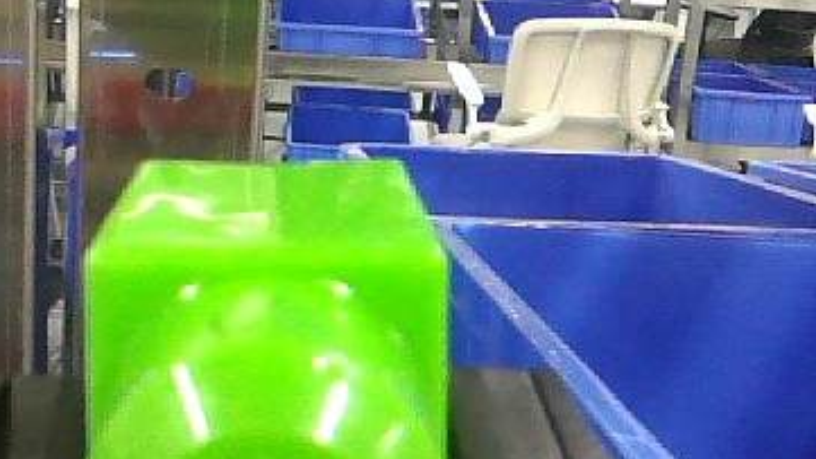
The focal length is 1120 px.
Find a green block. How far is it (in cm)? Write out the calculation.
Position in the image: (265, 288)
Edges: (88, 426), (447, 422)
Apparent size = sqrt((447 - 88)**2 + (426 - 422)**2) = 359 px
Actual size ~ 3.0 cm
Distance from the camera = focal length * actual size / apparent size = 1120 * 3.0 / 359 = 9.4 cm
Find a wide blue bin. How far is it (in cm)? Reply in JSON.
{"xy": [726, 380], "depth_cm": 67.2}
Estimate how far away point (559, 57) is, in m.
2.474
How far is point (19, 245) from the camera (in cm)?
27.9
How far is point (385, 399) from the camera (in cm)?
8.9
